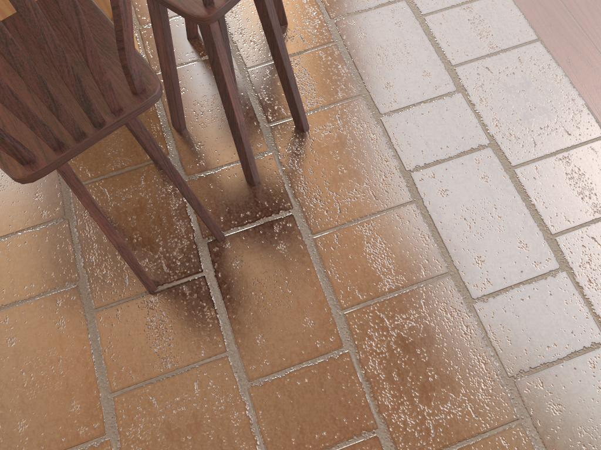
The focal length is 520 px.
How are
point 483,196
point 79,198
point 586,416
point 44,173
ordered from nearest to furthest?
point 44,173
point 79,198
point 586,416
point 483,196

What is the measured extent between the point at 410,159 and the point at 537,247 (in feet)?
1.85

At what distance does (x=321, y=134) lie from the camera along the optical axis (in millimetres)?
2086

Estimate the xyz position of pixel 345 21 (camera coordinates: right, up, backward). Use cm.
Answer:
(20, 90, -231)

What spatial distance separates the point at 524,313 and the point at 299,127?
3.54 feet

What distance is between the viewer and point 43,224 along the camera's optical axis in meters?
1.97

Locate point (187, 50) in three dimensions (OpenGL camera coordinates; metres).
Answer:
(-0.49, 0.77, -2.27)

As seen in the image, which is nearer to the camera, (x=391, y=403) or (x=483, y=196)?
(x=391, y=403)

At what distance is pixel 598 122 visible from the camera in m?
2.07

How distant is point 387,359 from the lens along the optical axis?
68.4 inches

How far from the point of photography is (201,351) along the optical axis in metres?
1.77

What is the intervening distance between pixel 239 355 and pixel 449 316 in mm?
727

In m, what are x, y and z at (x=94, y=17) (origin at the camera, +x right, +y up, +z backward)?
(-0.49, 0.49, -1.23)

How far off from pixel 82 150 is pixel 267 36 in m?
0.78

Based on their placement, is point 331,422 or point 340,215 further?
point 340,215

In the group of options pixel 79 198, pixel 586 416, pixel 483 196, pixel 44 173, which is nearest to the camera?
pixel 44 173

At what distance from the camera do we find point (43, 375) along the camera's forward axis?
5.75 feet

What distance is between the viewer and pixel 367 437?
165 centimetres

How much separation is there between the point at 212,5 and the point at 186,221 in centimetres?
91

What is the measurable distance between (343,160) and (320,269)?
0.46m

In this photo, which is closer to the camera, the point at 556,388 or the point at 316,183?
the point at 556,388

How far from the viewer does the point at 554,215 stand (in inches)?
75.5

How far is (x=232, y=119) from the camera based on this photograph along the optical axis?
170cm
